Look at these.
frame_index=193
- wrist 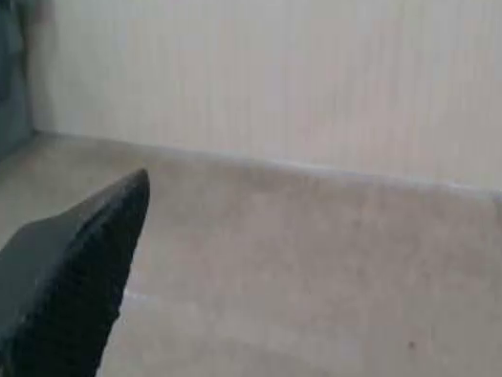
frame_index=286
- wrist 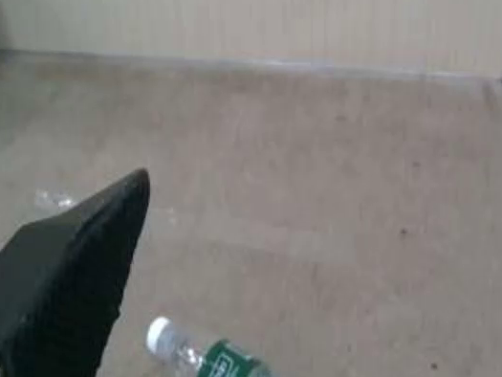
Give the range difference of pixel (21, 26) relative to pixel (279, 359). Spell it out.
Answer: sixty-six centimetres
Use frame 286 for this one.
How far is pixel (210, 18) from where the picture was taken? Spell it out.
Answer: one hundred five centimetres
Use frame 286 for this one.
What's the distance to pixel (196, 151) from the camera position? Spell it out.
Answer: eighty-three centimetres
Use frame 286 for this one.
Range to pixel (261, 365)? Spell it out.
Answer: forty-seven centimetres
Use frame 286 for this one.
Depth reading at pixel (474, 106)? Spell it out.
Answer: eighty-nine centimetres
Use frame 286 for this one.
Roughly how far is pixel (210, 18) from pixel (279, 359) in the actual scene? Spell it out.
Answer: seventy centimetres
